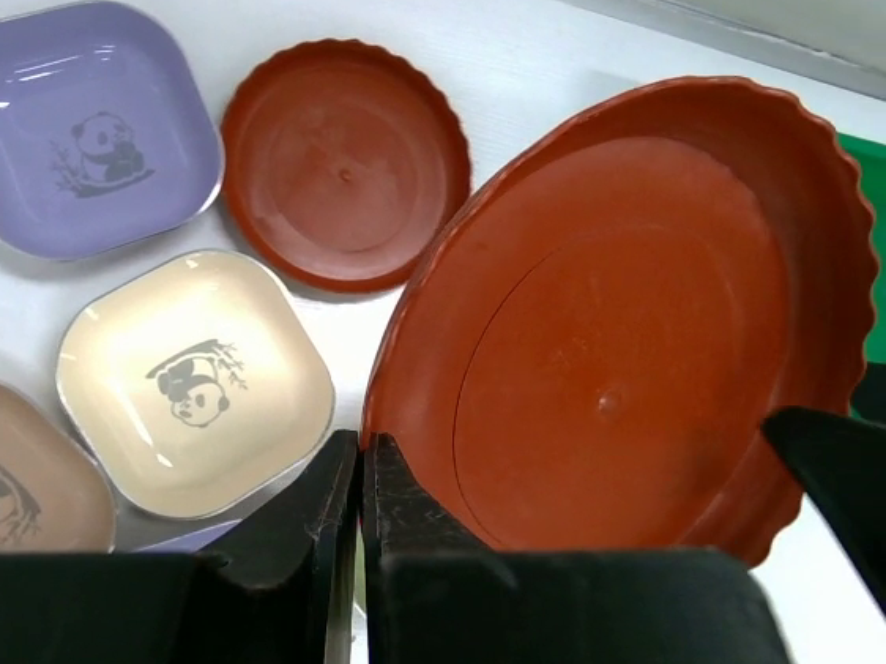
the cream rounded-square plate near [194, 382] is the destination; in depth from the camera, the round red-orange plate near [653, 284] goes farther
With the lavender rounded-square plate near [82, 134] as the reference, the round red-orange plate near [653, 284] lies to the right in the picture.
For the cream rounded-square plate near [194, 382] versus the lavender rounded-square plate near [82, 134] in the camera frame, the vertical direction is down.
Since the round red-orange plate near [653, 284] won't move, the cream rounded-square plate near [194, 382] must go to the right in the image to meet it.
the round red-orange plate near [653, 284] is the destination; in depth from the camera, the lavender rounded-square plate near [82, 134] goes closer
